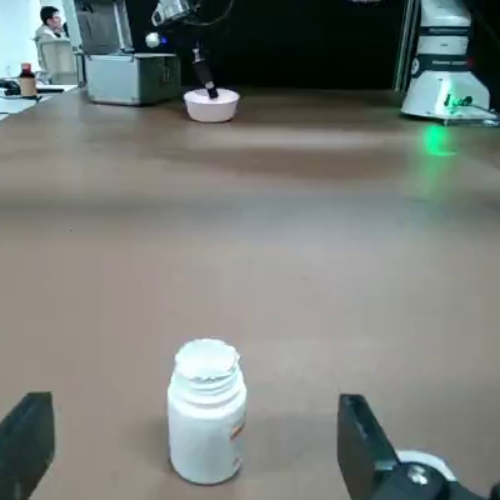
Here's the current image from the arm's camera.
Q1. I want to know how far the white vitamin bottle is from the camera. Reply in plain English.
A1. About 7.7 inches from the camera.

